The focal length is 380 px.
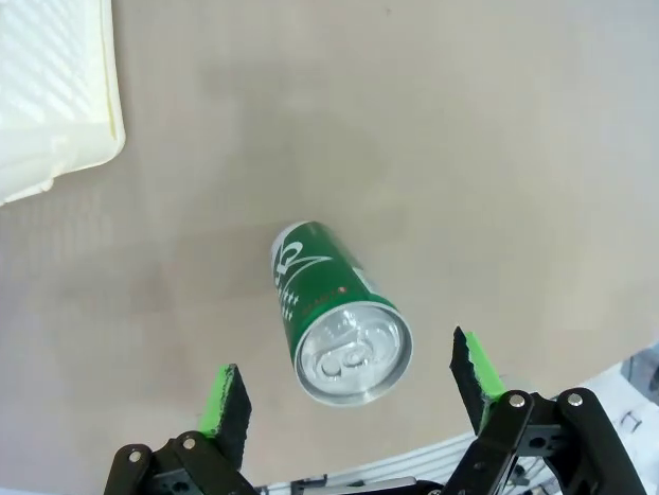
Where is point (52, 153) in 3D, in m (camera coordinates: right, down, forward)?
(-0.118, -0.041, 0.131)

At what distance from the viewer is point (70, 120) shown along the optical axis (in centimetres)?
15.7

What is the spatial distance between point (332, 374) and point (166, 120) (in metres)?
0.191

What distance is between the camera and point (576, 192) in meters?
0.314

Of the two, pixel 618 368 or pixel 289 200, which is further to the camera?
pixel 618 368

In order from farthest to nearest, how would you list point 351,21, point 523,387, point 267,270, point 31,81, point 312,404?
point 523,387
point 312,404
point 267,270
point 351,21
point 31,81

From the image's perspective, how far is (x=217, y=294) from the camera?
276mm

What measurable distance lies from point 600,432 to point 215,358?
273 mm

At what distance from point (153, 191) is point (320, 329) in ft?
0.544

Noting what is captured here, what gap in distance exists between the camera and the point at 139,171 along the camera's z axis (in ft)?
0.778

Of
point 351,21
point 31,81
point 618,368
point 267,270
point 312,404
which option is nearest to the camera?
point 31,81

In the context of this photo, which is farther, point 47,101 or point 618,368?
point 618,368

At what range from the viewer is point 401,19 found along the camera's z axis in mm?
238

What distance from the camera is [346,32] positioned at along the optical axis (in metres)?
0.235

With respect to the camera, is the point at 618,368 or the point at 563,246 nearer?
the point at 563,246

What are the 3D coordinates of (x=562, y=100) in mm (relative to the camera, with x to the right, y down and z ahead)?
(206, -131, 281)

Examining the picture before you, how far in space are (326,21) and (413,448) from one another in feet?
1.359

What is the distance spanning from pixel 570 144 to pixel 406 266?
0.194 m

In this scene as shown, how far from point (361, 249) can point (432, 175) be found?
7.8 centimetres

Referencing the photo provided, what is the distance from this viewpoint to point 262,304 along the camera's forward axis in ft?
0.937

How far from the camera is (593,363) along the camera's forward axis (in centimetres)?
40.9

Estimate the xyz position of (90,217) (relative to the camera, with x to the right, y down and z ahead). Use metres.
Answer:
(-0.171, -0.022, 0.238)

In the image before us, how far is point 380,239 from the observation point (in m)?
0.288
